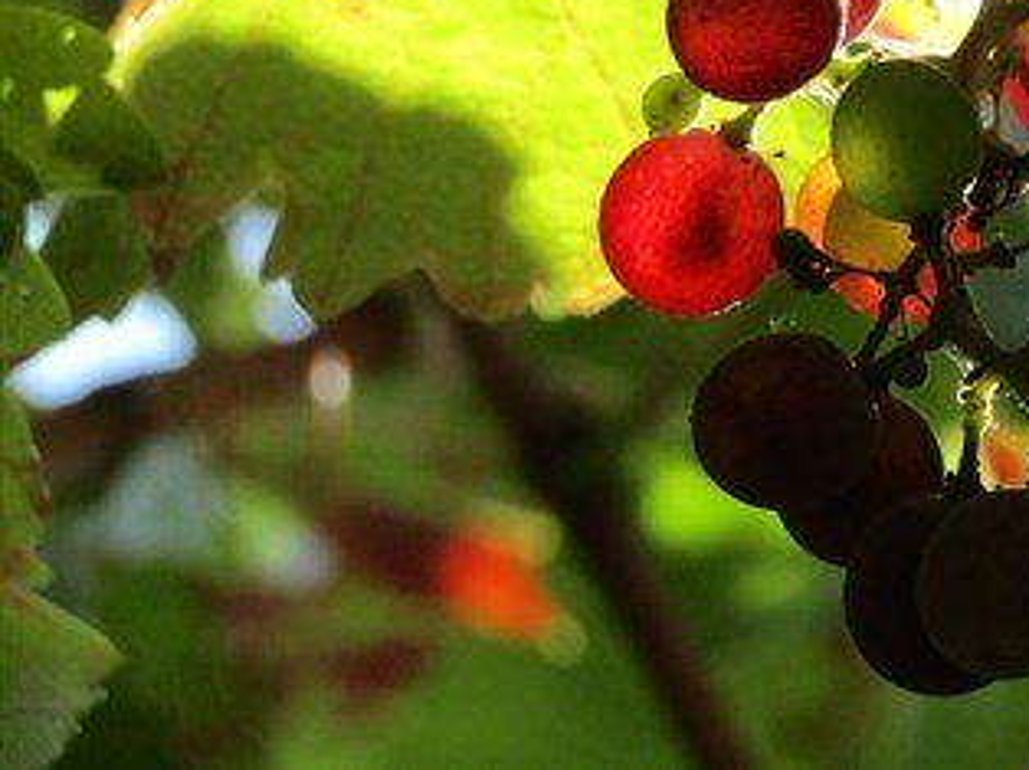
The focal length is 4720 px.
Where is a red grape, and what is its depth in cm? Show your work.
Position in the image: (689, 224)
Edges: (627, 289), (752, 155)
Apparent span = sqrt((752 - 627)^2 + (289 - 155)^2) = 183 px
True span ≈ 1.5 cm
Distance = focal length * true span / apparent span = 4720 * 1.5 / 183 = 38.7 cm
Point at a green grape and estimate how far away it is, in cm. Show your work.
Position in the image: (906, 139)
Edges: (893, 60), (922, 214)
Apparent span = sqrt((922 - 893)^2 + (214 - 60)^2) = 157 px
True span ≈ 1.2 cm
Distance = focal length * true span / apparent span = 4720 * 1.2 / 157 = 36.1 cm
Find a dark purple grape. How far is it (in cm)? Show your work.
Position in the image: (899, 601)
Edges: (886, 512), (915, 693)
Apparent span = sqrt((915 - 886)^2 + (693 - 512)^2) = 183 px
True span ≈ 1.4 cm
Distance = focal length * true span / apparent span = 4720 * 1.4 / 183 = 36.1 cm
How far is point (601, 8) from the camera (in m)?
0.473
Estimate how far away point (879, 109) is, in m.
0.370
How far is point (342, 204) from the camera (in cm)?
47.8
